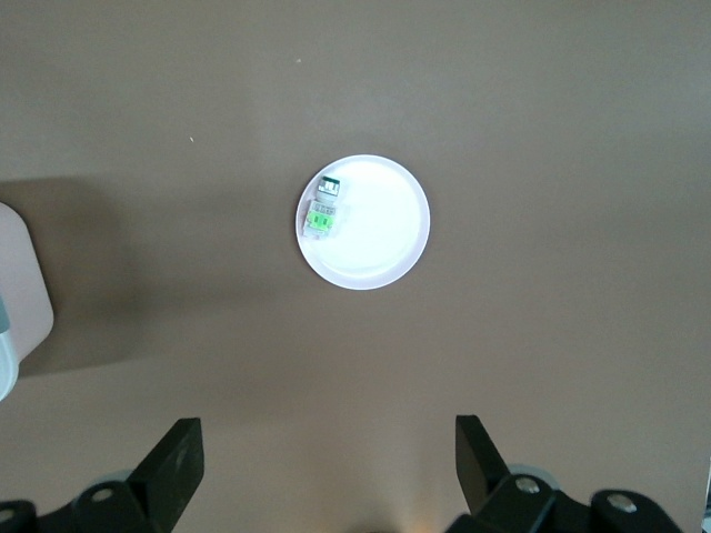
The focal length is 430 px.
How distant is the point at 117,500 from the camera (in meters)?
0.10

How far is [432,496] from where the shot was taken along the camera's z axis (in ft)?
2.40

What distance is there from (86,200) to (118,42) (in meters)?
0.20

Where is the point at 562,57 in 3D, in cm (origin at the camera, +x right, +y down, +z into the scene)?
(28.0, -28.9, 58.3)

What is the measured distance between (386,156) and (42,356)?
0.54 m

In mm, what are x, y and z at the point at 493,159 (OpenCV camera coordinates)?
(192, -154, 605)

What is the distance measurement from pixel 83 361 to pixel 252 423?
0.25 m

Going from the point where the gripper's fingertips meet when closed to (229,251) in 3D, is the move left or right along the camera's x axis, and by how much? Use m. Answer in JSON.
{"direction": "left", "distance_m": 0.164}

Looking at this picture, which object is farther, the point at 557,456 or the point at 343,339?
the point at 557,456

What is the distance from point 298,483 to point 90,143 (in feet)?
1.89

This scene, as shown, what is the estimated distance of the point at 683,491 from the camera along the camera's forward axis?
81.6cm

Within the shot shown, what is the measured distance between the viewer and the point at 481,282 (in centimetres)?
64.9

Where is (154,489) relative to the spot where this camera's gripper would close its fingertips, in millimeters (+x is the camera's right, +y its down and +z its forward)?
(-44, 0, -49)

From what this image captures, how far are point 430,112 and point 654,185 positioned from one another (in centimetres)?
37.3

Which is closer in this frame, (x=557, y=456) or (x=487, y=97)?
(x=487, y=97)

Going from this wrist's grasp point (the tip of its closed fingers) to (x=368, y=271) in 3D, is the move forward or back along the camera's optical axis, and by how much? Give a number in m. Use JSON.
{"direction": "forward", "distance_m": 0.451}

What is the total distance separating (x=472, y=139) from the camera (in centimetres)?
59.4

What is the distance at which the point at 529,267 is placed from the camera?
0.65m

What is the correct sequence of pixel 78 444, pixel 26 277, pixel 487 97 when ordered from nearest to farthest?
pixel 26 277
pixel 487 97
pixel 78 444

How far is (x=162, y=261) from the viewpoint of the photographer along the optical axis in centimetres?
57.5

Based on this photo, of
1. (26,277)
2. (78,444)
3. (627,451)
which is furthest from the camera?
(627,451)

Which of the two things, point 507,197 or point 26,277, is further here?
point 507,197

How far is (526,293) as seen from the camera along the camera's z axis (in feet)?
2.18

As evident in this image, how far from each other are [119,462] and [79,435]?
69mm

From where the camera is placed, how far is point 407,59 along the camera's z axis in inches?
21.90

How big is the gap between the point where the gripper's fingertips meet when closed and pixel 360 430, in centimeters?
55.4

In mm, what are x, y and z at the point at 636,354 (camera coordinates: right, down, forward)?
(472, 147, 722)
